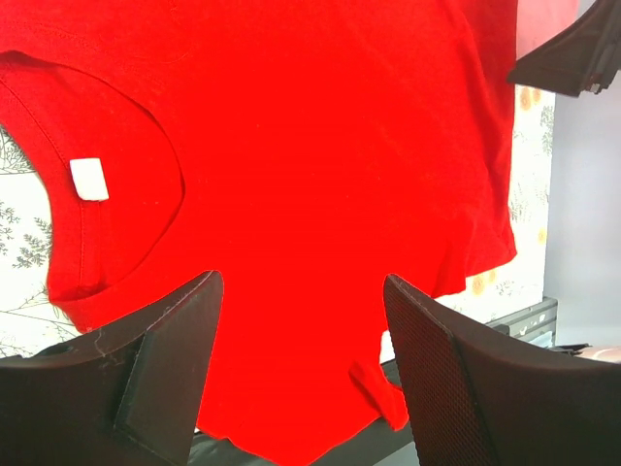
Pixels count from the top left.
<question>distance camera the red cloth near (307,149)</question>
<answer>~34.7 centimeters</answer>
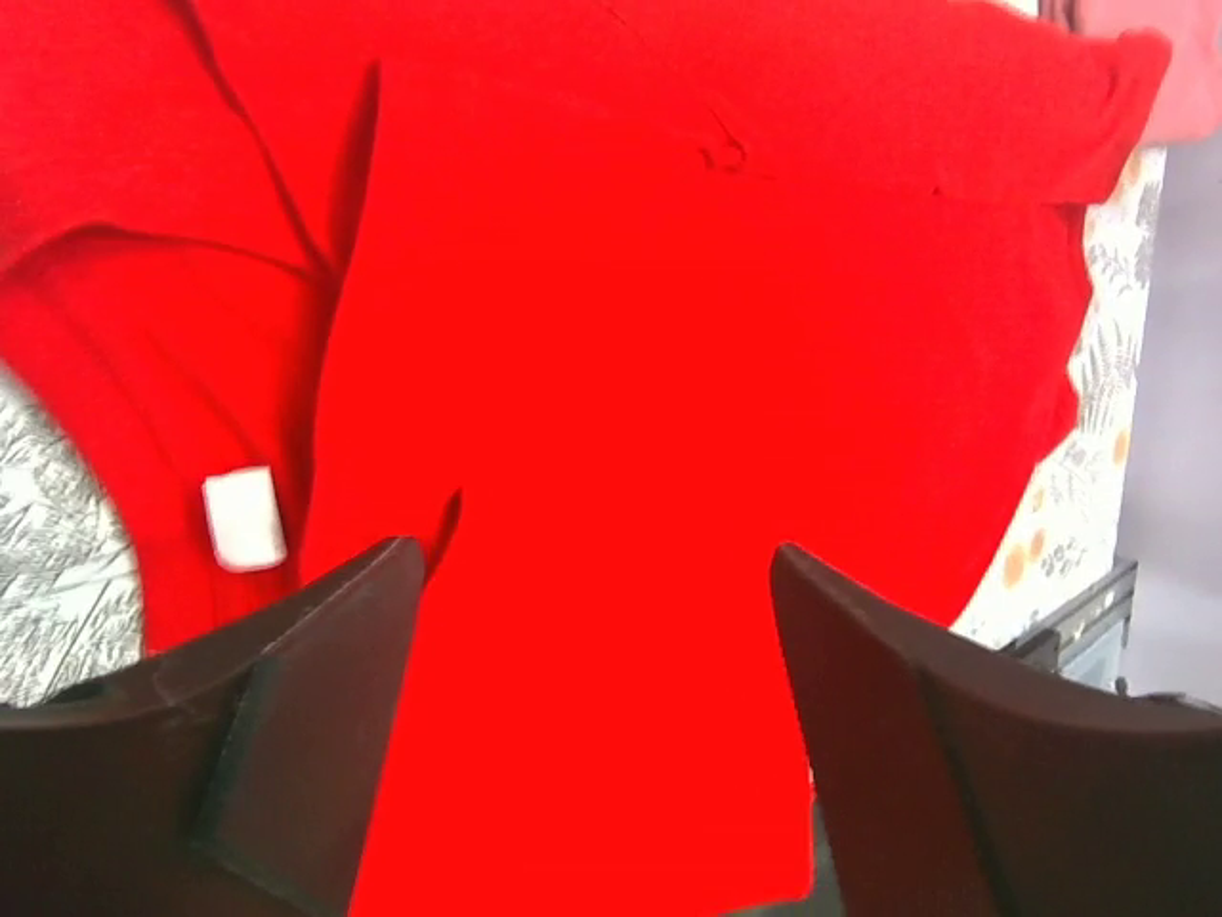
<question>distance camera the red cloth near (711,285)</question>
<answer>~29.6 centimeters</answer>
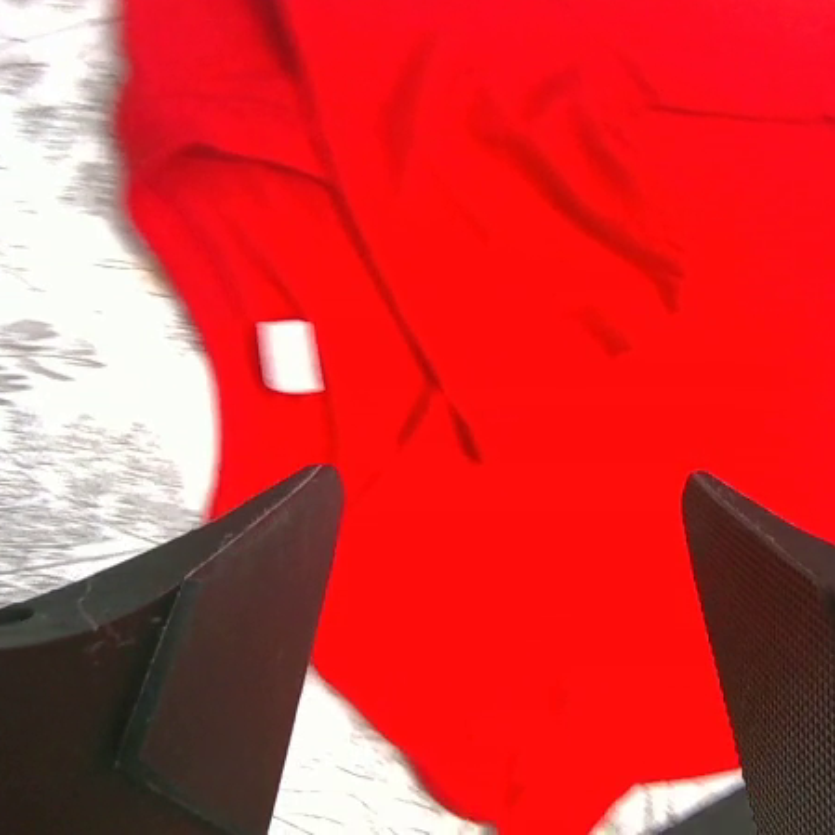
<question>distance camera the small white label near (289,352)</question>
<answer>~26.2 centimeters</answer>
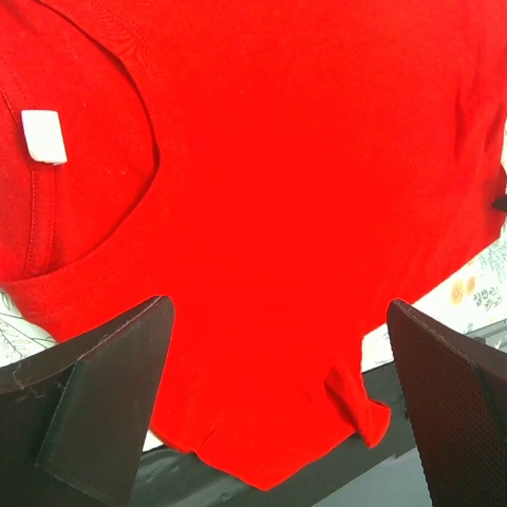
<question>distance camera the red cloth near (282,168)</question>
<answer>~32.4 centimeters</answer>
